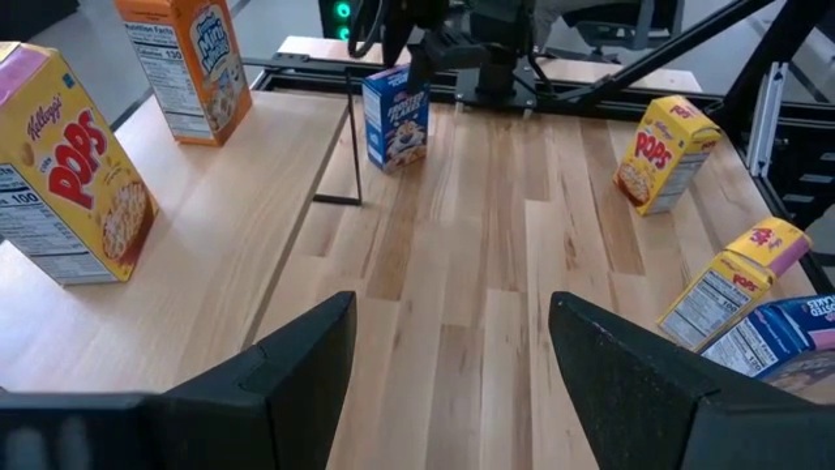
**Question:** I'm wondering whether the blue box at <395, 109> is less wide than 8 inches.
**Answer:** yes

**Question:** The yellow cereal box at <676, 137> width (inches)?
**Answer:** 3.0 inches

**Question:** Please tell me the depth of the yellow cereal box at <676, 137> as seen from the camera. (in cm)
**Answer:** 45.9 centimetres

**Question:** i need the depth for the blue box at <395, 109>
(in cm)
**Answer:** 50.7 centimetres

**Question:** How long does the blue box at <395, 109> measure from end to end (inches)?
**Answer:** 5.1 inches

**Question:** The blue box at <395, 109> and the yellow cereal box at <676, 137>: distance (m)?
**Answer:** 0.317 metres

